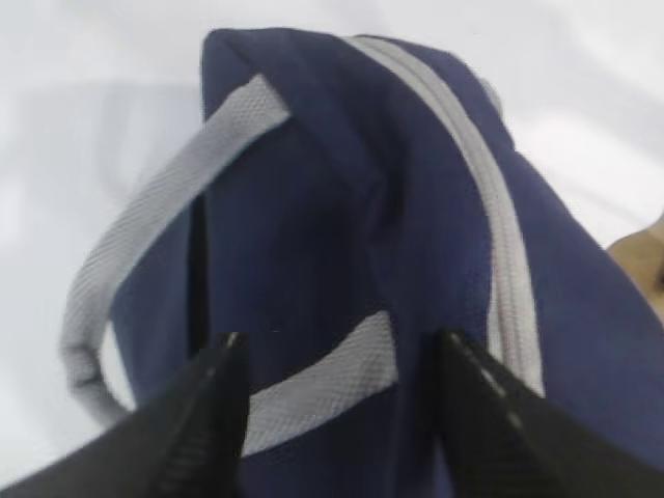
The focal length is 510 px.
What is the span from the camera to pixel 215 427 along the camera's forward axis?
0.09 meters

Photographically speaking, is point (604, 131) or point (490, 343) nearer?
point (490, 343)

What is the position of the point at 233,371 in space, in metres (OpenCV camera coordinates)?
(-0.020, 0.029, 0.105)

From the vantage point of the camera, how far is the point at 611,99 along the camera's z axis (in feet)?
1.36

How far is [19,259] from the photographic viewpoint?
31.5 centimetres

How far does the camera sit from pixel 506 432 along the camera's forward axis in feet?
0.26

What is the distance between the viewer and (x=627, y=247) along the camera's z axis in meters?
0.38

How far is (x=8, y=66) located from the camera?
13.33 inches

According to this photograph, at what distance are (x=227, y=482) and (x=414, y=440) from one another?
42 millimetres

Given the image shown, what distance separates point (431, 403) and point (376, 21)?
33.8 cm

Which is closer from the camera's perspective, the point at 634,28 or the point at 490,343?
the point at 490,343

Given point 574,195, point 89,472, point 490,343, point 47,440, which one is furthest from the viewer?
point 574,195

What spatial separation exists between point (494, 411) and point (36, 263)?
1.022 ft

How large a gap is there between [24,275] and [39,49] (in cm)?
15.1

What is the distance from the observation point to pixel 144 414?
0.08 meters

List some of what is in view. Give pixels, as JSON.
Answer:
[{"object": "grey strap", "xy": [321, 390]}]

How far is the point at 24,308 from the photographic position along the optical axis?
0.31 metres

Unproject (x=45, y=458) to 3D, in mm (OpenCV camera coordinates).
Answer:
(-162, 128, 291)
